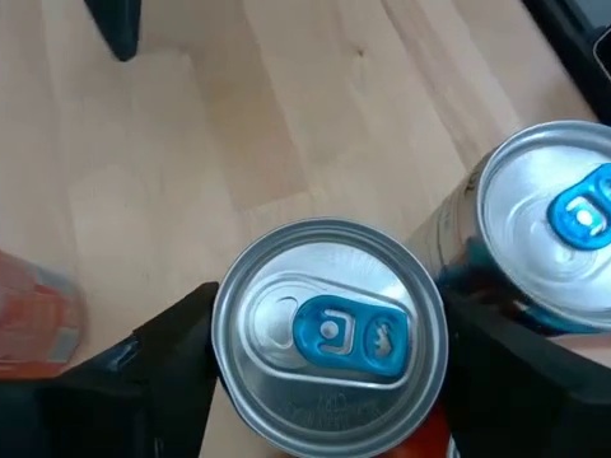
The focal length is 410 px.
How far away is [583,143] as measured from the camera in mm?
113

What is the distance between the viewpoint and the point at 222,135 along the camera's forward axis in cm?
26.0

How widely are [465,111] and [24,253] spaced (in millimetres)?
285

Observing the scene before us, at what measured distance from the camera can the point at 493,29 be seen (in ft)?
0.97

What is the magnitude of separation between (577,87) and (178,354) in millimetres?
312

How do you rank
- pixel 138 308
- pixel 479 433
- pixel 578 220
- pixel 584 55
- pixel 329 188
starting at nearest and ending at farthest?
pixel 479 433
pixel 578 220
pixel 138 308
pixel 329 188
pixel 584 55

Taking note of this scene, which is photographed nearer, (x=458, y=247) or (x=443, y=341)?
(x=443, y=341)

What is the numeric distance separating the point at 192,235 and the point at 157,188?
0.127 feet

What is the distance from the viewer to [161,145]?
25.5cm

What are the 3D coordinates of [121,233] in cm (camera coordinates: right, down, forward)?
(-10.9, 0.3, 23.6)

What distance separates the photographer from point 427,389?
3.42 inches

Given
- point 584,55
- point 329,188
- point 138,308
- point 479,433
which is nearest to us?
point 479,433

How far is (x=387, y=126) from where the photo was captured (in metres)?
0.27

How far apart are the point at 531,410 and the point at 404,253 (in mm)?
41

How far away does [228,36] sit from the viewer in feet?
0.93

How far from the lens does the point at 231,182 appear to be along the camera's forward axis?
0.820 ft

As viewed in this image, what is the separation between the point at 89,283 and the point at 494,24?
0.31 meters

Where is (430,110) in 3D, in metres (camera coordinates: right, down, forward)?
(0.079, -0.076, 0.272)

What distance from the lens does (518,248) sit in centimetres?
10.3

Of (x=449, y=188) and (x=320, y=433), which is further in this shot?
(x=449, y=188)

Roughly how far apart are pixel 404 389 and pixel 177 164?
0.21 metres

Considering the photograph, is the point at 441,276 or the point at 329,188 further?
the point at 329,188

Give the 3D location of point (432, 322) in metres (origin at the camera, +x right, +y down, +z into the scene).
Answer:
(0.027, 0.020, 0.091)
